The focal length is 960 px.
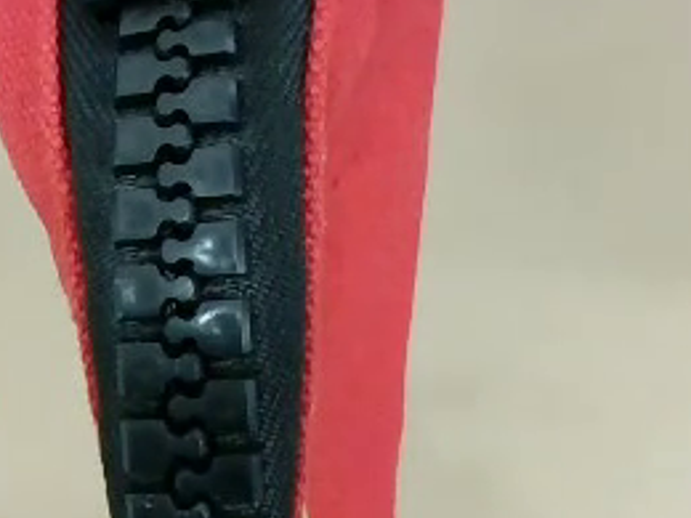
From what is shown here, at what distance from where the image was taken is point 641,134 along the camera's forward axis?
1.467 ft

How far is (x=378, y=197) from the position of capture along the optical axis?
143 mm

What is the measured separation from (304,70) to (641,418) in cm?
40.6

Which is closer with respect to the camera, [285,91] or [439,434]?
[285,91]

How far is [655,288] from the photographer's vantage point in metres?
0.456

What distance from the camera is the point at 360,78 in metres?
0.129

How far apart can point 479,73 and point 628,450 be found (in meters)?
0.199

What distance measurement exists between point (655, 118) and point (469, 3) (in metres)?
0.105

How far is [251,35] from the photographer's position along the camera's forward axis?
9.7 cm

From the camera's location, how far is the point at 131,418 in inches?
3.65

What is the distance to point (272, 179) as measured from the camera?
0.312 feet

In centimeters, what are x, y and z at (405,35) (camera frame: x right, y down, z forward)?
(0.9, -3.2, 13.8)

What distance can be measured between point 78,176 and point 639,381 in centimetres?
40.9

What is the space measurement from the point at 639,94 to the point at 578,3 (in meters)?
0.052

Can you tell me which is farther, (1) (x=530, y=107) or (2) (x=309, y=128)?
(1) (x=530, y=107)

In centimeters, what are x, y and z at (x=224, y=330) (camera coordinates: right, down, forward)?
(-1.1, 0.7, 9.2)

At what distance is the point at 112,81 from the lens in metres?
0.097

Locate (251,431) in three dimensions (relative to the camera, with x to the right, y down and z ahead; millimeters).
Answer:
(-9, 17, 93)

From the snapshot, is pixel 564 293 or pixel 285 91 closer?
pixel 285 91

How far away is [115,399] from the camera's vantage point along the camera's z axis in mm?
93
